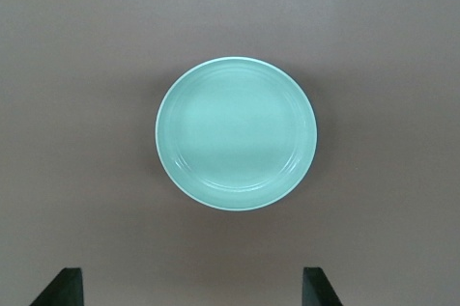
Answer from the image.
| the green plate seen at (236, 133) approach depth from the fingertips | 31.8 centimeters |
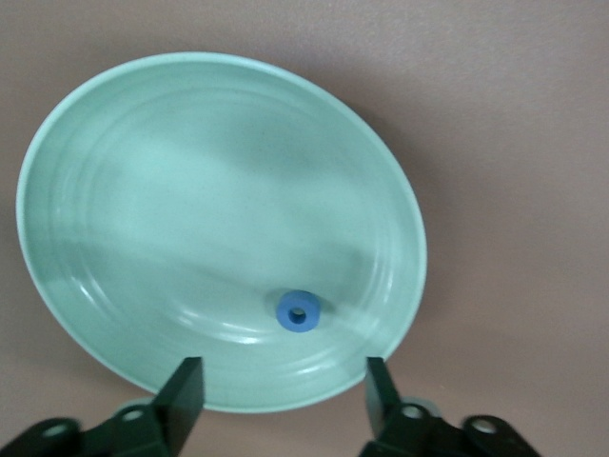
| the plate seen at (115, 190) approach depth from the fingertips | 3.1 centimeters |
